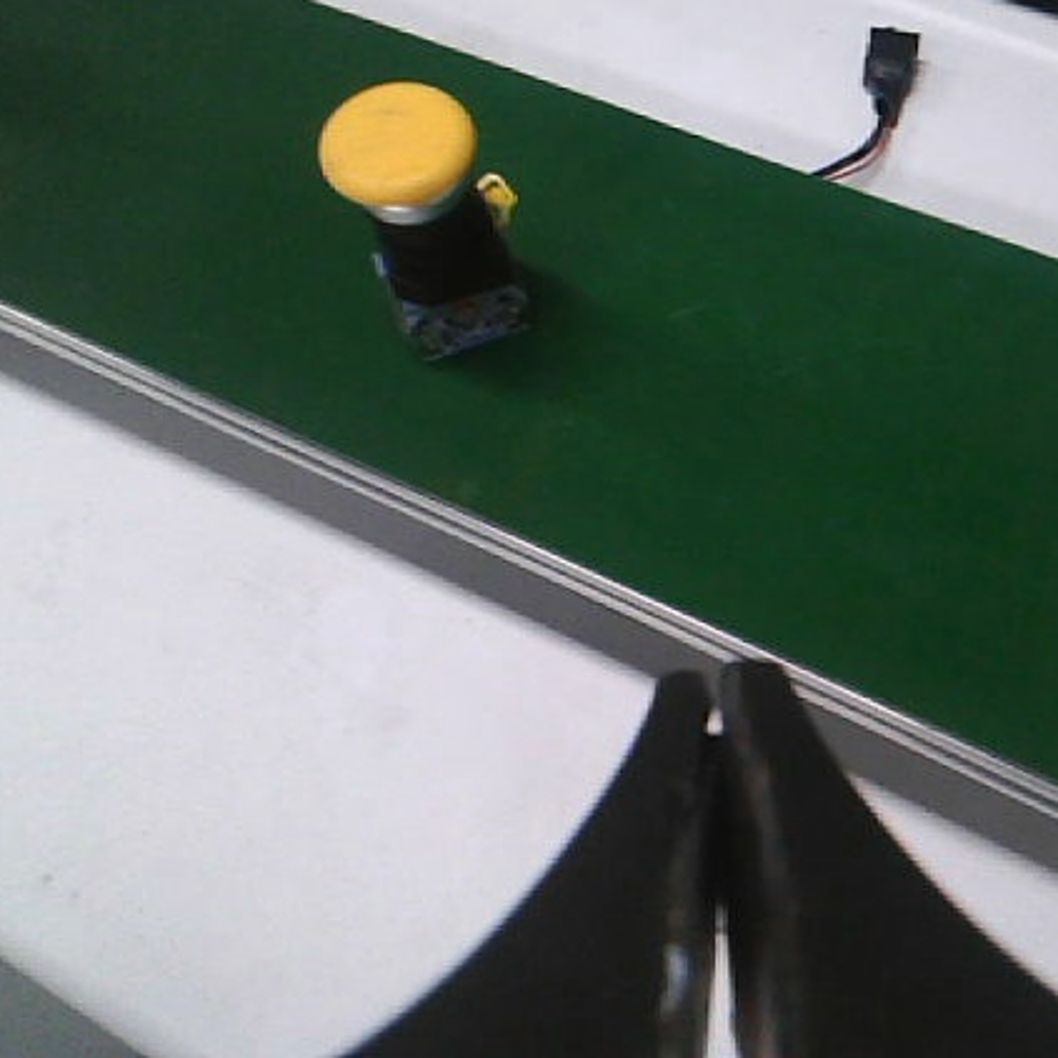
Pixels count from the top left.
Suppose something hits the small black connector at (891, 51) on the side next to the yellow button at (398, 146). Does the small black connector at (891, 51) move left or right in the image? Format: JSON Answer: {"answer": "right"}
Moving straight at a fixed speed, which of the small black connector at (891, 51) or the yellow button at (398, 146) would take the camera fewer seconds to touch? Format: JSON Answer: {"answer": "the yellow button"}
If the yellow button at (398, 146) were pushed straight toward the small black connector at (891, 51), which way would it move from the camera's view, right or left? Format: JSON Answer: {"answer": "right"}
